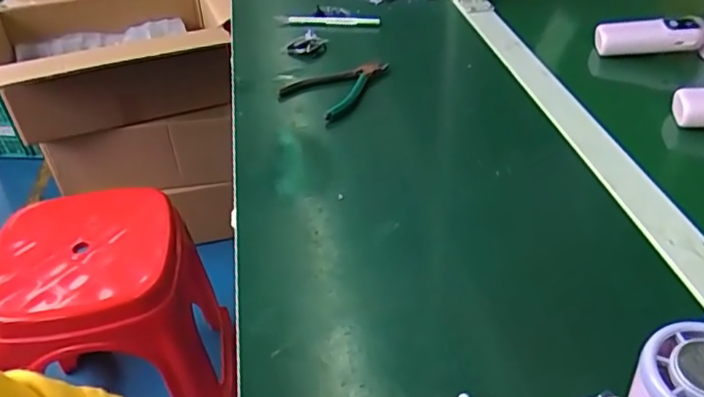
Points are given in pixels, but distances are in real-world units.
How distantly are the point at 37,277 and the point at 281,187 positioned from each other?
56.4 centimetres

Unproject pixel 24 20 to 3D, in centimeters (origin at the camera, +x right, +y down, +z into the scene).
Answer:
(-78.5, -42.7, 137.1)

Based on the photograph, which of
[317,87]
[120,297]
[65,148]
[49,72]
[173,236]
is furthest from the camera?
[65,148]

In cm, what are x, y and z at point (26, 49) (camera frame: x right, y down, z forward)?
(-75.5, -34.6, 132.8)

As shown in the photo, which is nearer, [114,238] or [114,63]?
[114,238]

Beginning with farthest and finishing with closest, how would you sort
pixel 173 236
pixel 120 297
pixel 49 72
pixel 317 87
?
pixel 49 72 > pixel 173 236 > pixel 120 297 > pixel 317 87

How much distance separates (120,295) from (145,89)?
18.03 inches

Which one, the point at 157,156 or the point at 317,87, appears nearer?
the point at 317,87

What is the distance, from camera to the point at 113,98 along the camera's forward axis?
3.596 ft

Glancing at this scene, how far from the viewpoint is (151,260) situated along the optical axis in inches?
33.18

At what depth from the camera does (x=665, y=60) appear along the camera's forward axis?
64.7cm

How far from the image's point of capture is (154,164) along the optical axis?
1378 mm

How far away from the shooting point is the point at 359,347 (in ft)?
1.170

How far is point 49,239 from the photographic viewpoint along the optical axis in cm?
89.4

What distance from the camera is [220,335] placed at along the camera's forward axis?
1.212m

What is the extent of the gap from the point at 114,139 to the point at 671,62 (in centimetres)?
115.0

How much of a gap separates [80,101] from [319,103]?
685 mm

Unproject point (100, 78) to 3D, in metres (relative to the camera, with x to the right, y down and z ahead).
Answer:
(-0.457, -0.218, 1.042)

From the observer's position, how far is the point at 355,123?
0.567 meters

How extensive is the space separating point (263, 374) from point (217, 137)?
105.7cm

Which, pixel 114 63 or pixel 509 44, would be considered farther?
pixel 114 63

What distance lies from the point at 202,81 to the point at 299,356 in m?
0.877

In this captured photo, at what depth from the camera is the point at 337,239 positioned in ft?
1.440
